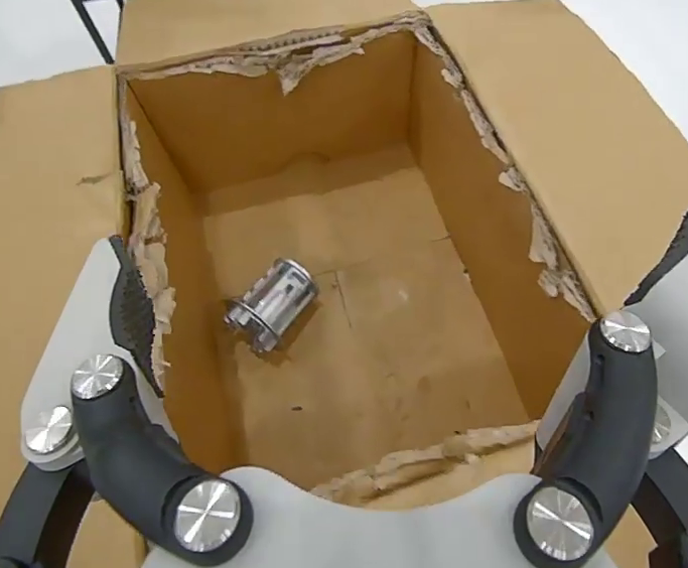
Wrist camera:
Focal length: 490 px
How far back from the lens is the spot at pixel x=681, y=452?
a) 614mm b) 217mm c) 365mm
c) 365mm

So how much further back is the spot at pixel x=302, y=182 than the spot at pixel x=168, y=142, then?
a) 70mm b) 19mm c) 36mm d) 10mm
a) 70mm

Distance of the spot at pixel x=257, y=455 from camera < 300mm?
a) Yes b) No
b) No

What's the range from the camera to the spot at pixel x=655, y=35?
a) 2236mm b) 1433mm
b) 1433mm

